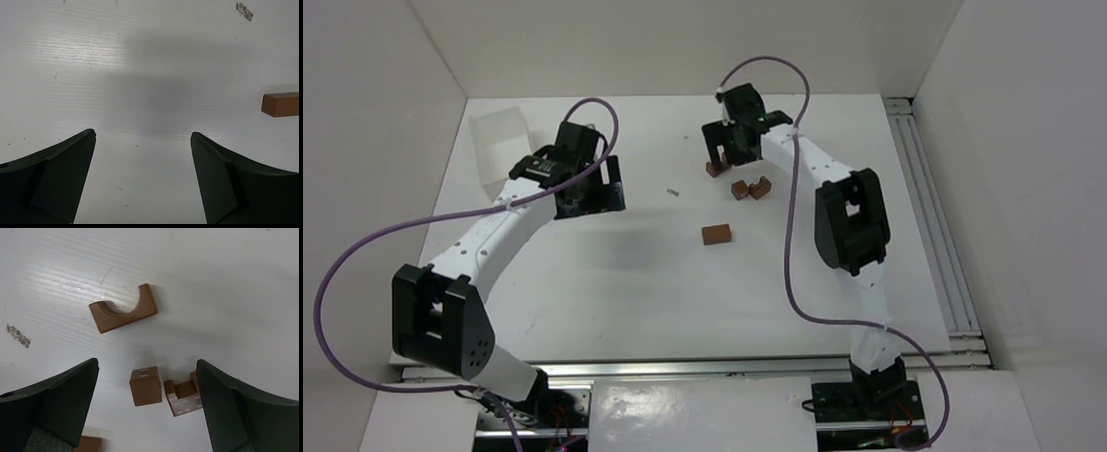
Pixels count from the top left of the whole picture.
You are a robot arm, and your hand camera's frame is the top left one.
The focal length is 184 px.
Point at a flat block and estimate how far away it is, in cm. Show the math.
Position in the image: (280, 104)
Endpoints: (279, 93), (281, 117)
Apparent size = sqrt((281 - 279)^2 + (117 - 93)^2) = 24 px
Actual size ≈ 3.7 cm
Depth = focal length * actual size / apparent size = 184 * 3.7 / 24 = 28.4 cm
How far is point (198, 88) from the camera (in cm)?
27.9
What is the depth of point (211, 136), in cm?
30.6
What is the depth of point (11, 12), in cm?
22.7
